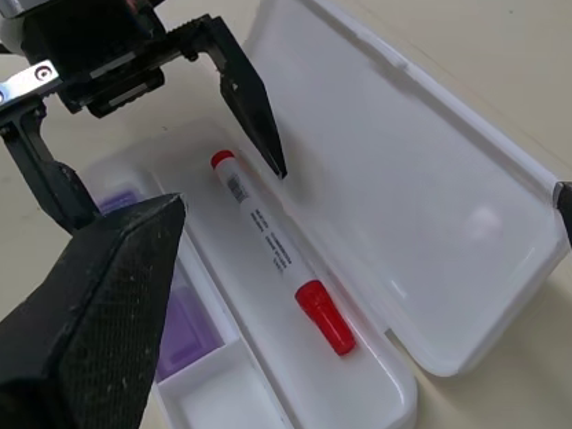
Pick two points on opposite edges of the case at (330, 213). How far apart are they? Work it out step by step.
Physical size ≈ 16.5 cm
Edge pixels: (158, 398), (445, 91)
Size in pixels = √((445 − 158)² + (398 − 91)²) = 420 px
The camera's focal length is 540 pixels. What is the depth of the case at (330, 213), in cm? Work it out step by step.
Depth = focal length × physical size / size in pixels = 540 × 16.5 / 420 = 21.2 cm
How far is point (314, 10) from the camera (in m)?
0.271
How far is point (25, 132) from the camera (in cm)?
19.6
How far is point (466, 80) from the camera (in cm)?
35.0
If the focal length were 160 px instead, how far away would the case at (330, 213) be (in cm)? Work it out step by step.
Depth = focal length × physical size / size in pixels = 160 × 16.5 / 420 = 6.3 cm
